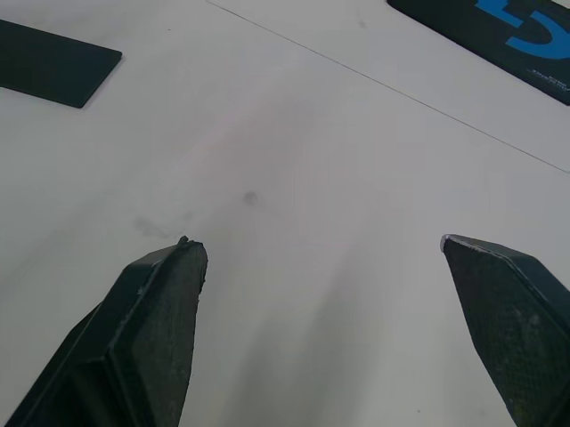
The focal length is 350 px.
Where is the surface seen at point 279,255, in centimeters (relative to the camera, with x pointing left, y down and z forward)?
(0.3, 2.1, 16.8)

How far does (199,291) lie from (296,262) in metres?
0.076

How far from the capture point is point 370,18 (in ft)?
1.059

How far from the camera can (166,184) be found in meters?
0.178

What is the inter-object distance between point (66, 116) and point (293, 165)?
126mm

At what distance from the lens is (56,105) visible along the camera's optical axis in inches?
7.56

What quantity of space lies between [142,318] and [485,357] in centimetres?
7.5

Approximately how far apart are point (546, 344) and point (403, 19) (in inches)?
13.71

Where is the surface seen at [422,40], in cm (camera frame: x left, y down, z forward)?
(-12.4, -15.6, 31.9)

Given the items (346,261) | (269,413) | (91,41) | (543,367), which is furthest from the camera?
(91,41)

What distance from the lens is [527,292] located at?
6.6 centimetres

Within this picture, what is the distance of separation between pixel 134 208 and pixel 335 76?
0.173m

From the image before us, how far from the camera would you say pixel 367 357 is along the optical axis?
0.148m

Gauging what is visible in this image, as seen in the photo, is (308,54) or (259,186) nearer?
(259,186)

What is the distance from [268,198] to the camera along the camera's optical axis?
18.5cm

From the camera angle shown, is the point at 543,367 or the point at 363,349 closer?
the point at 543,367

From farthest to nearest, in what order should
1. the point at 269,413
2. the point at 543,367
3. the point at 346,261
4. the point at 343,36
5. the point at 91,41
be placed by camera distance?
the point at 343,36
the point at 91,41
the point at 346,261
the point at 269,413
the point at 543,367

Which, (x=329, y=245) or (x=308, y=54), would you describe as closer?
(x=329, y=245)

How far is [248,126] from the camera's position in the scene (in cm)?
21.1

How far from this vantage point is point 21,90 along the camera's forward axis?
0.193 m

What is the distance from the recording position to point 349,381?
5.60 inches

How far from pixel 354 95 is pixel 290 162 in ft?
0.282

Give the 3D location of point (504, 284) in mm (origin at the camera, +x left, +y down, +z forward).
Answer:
(-45, 15, 73)
